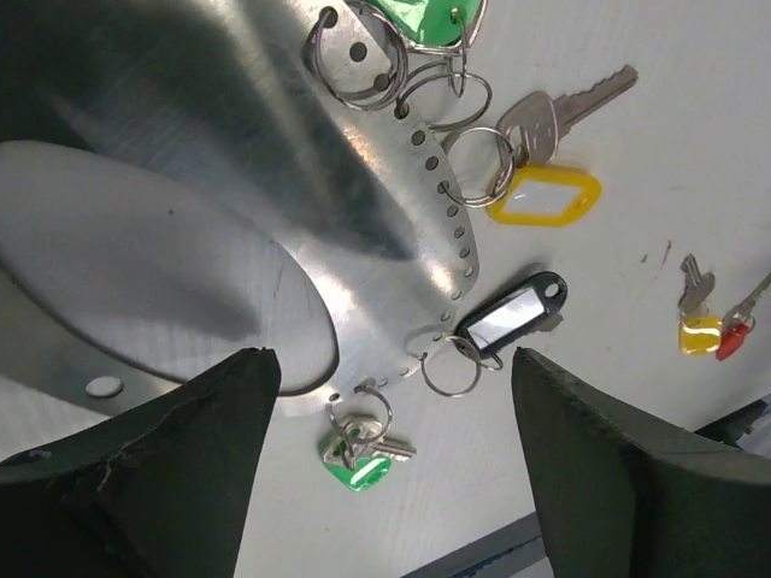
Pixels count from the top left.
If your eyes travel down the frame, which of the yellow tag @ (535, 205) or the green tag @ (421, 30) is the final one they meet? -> the yellow tag
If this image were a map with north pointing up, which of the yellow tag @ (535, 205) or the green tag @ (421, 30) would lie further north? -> the green tag
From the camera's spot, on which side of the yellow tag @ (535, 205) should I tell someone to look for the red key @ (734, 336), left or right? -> right
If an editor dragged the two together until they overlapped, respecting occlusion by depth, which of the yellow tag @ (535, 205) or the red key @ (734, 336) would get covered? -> the red key
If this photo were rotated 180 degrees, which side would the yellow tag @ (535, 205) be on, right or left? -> left
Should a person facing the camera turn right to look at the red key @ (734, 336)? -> no
